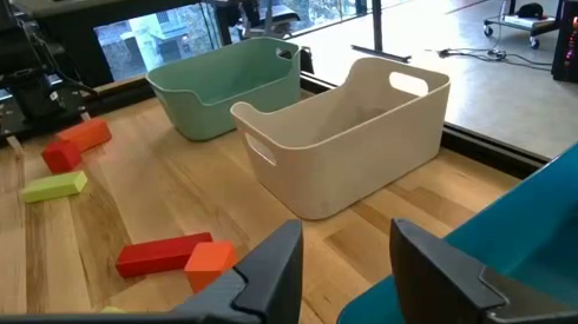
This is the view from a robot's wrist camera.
Question: How far left or right, up or down, and forward or back must the fingertips move to reach the orange block seen at [214, 259], in centimetres?
Answer: To get to the orange block seen at [214, 259]: 8.4 centimeters left, 10.6 centimeters down and 14.3 centimeters forward.

Question: Teleop check: in the wrist view, should I jog up or down to line up with the red block seen at [158, 256], and how far, in centimetres?
Answer: Move 12.4 centimeters down.

Question: Which side of the fingers is the yellow-green block seen at [61, 185] on, and how far over, in centimetres?
Answer: It comes to 30.3 centimeters left.

Question: What's the remaining forward stroke to the yellow-green block seen at [61, 185], in centimetres?
Answer: Approximately 30.6 centimeters.

Question: how far forward must the claw go to be level with the red block seen at [158, 256]
In centimetres, please.
Answer: Something like 17.5 centimeters.

Question: Along the tool's pointing axis, how far past the tip is the white bin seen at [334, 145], in centimetres?
Answer: About 19.9 centimeters.

